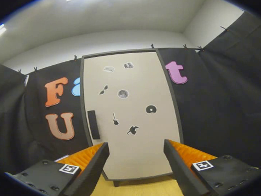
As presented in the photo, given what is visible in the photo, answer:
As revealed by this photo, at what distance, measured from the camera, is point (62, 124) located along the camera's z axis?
0.883 m

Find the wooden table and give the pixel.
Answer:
[131,192]

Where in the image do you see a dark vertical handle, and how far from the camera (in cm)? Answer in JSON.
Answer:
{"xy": [94, 124], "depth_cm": 43.8}

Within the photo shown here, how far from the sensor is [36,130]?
856 millimetres

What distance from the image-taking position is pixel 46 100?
97.8 cm

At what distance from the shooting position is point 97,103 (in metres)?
0.481

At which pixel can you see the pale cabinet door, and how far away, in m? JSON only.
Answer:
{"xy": [134, 149], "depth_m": 0.433}

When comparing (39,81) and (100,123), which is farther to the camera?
(39,81)

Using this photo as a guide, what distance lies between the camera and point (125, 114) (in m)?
0.470

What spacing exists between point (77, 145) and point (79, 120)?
0.236 metres

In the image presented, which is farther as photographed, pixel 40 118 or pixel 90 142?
pixel 40 118

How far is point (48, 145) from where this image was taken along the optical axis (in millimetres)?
824

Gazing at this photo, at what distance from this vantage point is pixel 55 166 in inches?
2.64

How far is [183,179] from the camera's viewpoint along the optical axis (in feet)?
0.223

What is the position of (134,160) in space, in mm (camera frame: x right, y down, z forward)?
(13, 293, 421)

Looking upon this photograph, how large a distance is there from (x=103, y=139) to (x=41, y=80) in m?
1.182

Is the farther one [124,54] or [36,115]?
[36,115]

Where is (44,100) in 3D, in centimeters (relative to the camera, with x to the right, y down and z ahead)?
(-88.0, 2.0, 97.8)

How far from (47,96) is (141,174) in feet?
3.714
